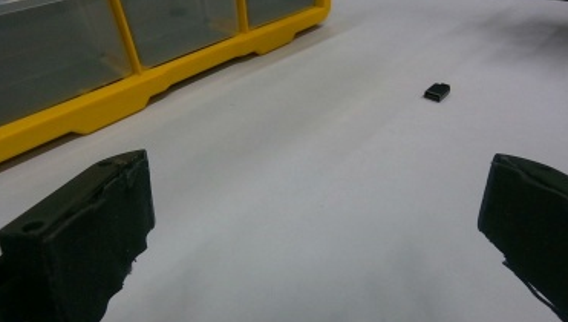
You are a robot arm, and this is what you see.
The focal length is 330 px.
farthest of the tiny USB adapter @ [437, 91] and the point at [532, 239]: tiny USB adapter @ [437, 91]
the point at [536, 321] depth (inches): 5.6
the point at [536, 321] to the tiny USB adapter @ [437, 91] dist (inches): 7.3
